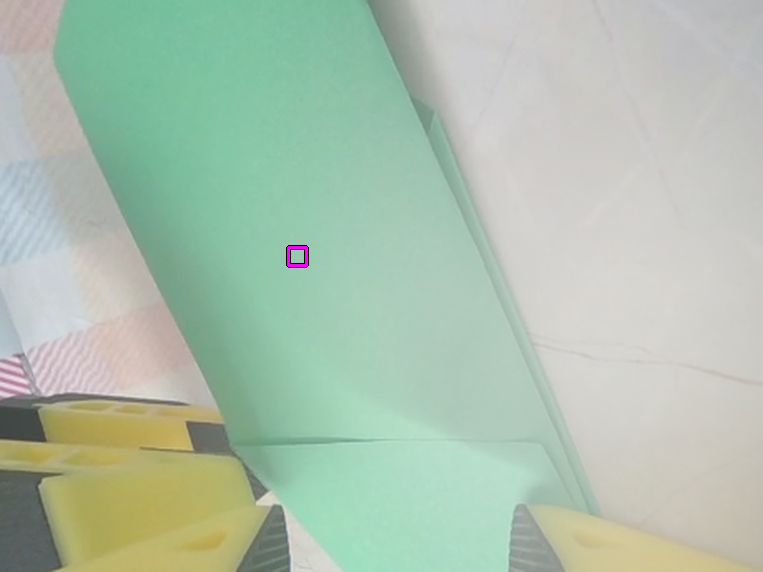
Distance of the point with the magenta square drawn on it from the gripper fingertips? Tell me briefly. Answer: About 0.049 meters from the point with the magenta square drawn on it.
